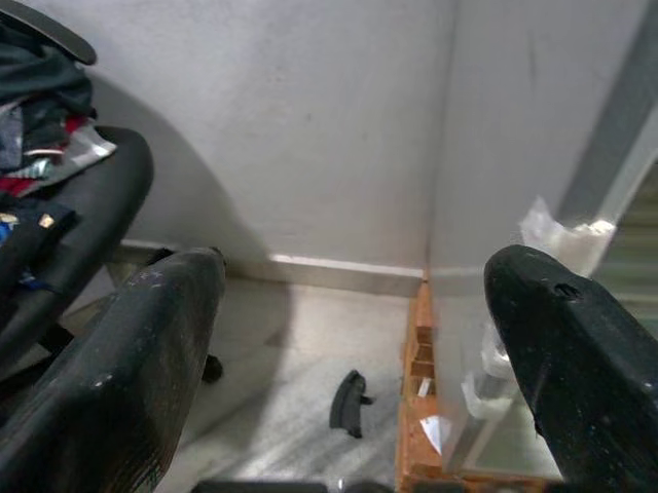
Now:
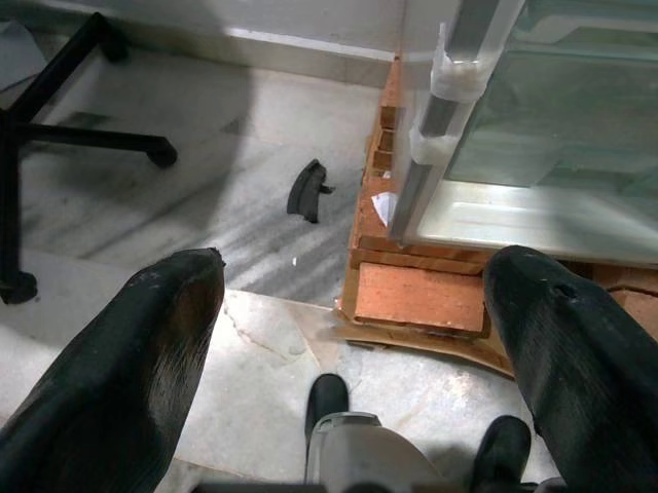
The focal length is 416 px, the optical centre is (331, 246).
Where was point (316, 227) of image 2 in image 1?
[360, 442]
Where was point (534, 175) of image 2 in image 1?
hidden
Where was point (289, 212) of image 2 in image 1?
[332, 426]
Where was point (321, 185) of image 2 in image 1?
[361, 396]
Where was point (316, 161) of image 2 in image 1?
[355, 372]
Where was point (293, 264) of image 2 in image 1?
[339, 487]
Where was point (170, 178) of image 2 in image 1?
[214, 393]
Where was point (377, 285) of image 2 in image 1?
out of view
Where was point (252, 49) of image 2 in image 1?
[292, 270]
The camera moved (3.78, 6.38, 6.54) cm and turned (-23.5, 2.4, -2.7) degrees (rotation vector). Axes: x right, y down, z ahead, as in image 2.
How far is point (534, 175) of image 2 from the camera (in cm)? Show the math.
Match in image 1: hidden, so can't triangulate
Depth by eye ≈ 48.2 cm
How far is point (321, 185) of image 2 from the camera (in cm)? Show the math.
Match in image 1: (361, 396)
Lens distortion: small
With the camera's turn undone = (361, 396) rotated by (23.5, -2.4, 2.7) degrees = (339, 220)
Parallax in y = 220 - 185 = 35 px
Pixels from centre = 220 - 246 = -26 px
Depth = (focal length × move down - pixels from centre × move ahead) / parallax = (416 × 6.38 - (-26) × 6.54) / 35 = (2654.08 - (-170.04)) / 35 = 2824.12 / 35 = 80.7 cm
